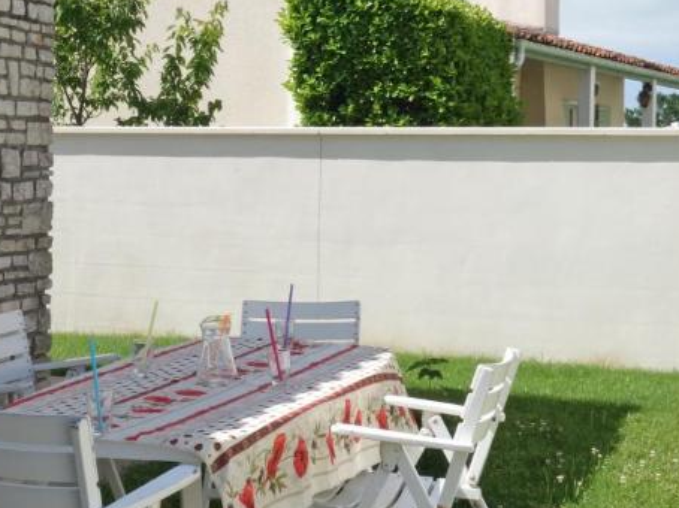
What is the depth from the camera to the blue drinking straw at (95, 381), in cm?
376.8
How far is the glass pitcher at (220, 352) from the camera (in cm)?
448.0
